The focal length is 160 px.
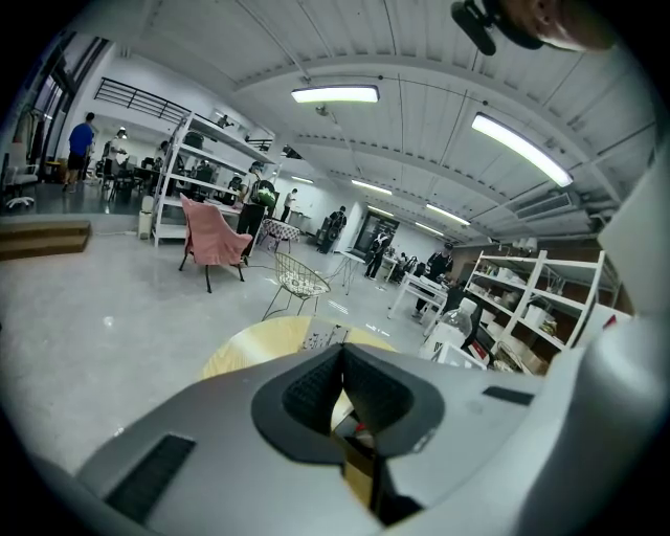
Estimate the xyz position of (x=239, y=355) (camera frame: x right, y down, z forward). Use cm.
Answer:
(-21.0, 19.3, 28.0)

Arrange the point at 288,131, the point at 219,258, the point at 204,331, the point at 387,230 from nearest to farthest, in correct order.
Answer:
the point at 204,331 < the point at 219,258 < the point at 288,131 < the point at 387,230

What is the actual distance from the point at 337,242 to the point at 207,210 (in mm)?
3716

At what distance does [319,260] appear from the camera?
4.159 m

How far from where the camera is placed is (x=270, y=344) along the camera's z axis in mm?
348

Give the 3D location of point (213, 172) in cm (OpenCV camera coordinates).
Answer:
(-202.5, -153.1, 196.0)

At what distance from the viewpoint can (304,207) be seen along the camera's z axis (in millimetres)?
4914

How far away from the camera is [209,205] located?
1077 mm

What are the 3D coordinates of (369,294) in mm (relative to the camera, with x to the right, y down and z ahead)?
(656, 597, 3186)

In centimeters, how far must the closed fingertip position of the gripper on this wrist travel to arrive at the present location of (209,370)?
30.4

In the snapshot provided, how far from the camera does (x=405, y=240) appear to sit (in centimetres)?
444.6

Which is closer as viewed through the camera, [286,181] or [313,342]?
[313,342]

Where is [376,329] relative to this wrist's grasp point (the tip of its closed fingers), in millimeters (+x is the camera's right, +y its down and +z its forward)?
(536, 830, 1963)

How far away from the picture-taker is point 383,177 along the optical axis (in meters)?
3.909

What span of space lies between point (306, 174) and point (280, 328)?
17.291 ft

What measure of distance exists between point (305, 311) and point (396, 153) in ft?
10.594

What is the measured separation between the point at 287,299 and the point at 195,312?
1.033 meters

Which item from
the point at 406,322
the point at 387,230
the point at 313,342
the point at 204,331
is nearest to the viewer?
the point at 313,342

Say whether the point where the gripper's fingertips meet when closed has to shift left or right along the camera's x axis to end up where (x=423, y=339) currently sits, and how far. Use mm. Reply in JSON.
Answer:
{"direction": "right", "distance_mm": 1382}

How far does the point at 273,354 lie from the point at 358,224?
15.194 feet

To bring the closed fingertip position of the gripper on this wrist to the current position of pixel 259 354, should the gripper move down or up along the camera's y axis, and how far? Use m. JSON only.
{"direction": "down", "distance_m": 0.147}

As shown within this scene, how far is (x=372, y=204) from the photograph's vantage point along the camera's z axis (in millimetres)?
4538

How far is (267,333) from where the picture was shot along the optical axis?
0.377m

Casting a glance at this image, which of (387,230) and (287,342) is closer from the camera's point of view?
(287,342)

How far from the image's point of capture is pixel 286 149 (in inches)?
183.00

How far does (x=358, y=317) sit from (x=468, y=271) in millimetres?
3762

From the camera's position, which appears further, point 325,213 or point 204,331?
point 325,213
